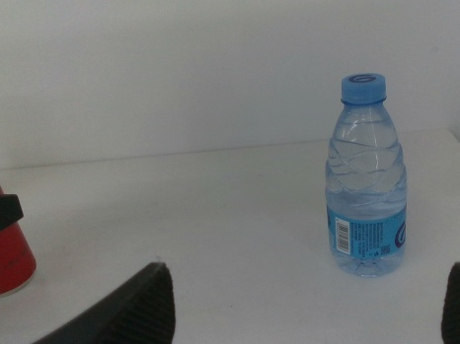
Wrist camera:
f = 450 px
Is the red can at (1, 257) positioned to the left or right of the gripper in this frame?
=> Confirmed: left.
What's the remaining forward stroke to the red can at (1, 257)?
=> About 0.240 metres along the axis.
